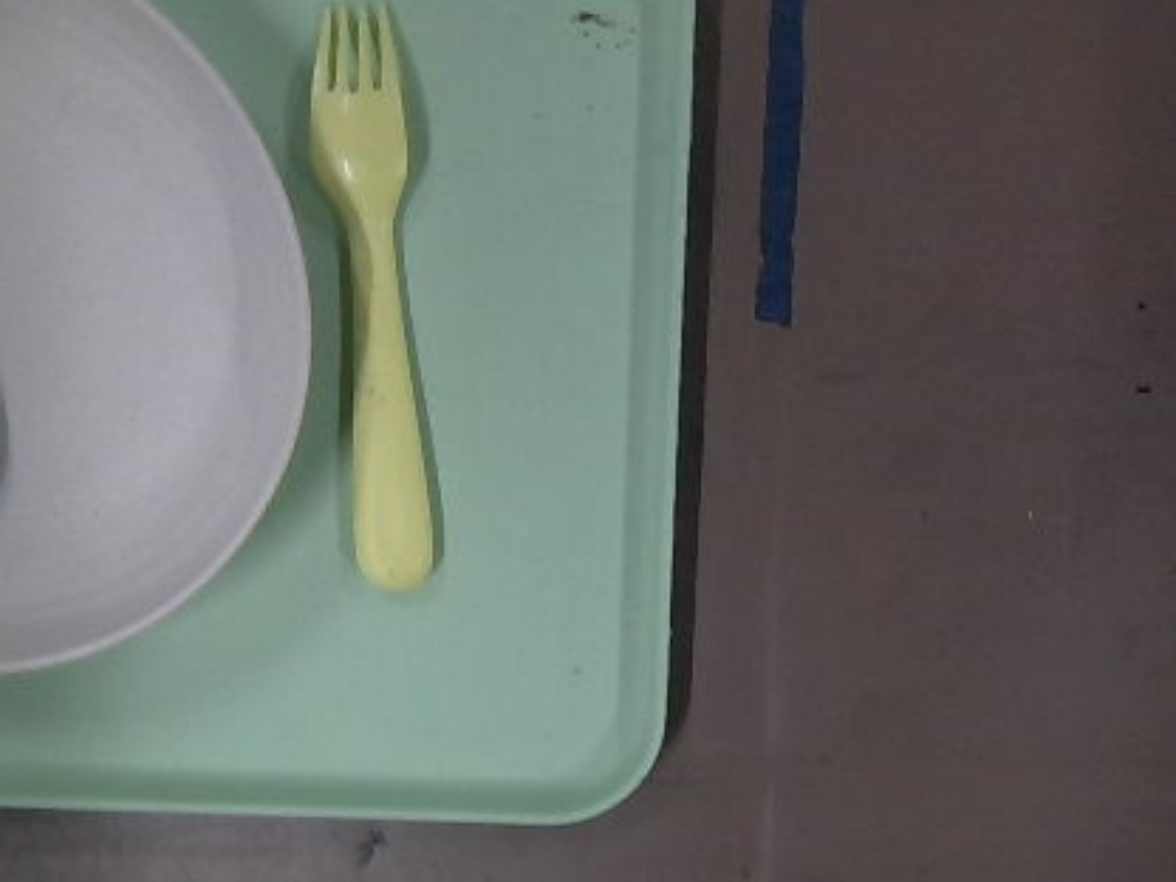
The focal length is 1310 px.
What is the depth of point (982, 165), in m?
0.366
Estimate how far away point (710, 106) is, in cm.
36.0
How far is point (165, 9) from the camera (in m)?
0.349
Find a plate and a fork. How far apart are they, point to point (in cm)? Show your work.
Plate: pixel (122, 227), depth ≈ 35.9 cm
Fork: pixel (354, 108), depth ≈ 34.8 cm
Gap in the image plane ≈ 7.3 cm
Depth gap = 35.9 − 34.8 = 1.1 cm
Total distance = √(gap in the image plane² + depth gap²) = √(7.3² + 1.1²) = 7.4 cm
